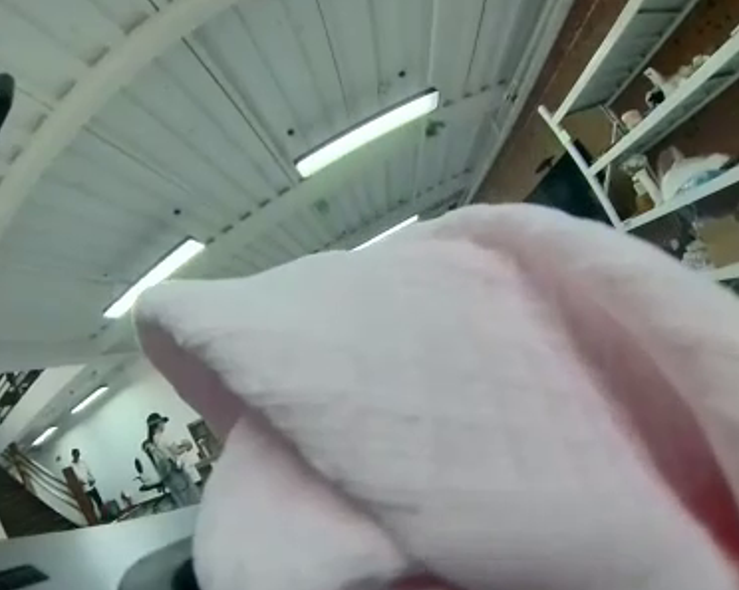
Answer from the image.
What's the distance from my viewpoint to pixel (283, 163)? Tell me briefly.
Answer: Roughly 307 cm from the viewpoint.
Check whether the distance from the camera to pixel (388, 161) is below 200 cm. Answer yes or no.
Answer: no
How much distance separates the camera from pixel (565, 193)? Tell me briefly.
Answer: That's 292 cm.
